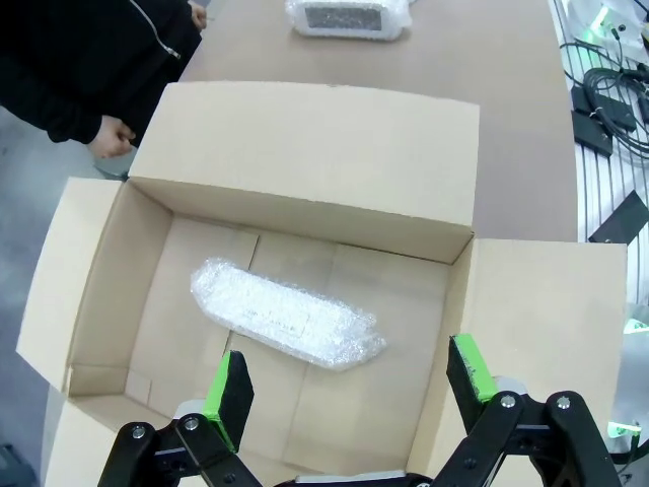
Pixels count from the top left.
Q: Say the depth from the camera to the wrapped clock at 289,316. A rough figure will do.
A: 31 cm.
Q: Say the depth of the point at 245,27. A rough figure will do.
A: 54 cm.
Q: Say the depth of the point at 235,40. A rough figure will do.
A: 53 cm.
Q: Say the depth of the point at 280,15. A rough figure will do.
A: 53 cm.
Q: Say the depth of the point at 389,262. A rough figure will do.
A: 38 cm.
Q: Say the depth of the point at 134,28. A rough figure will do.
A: 52 cm.
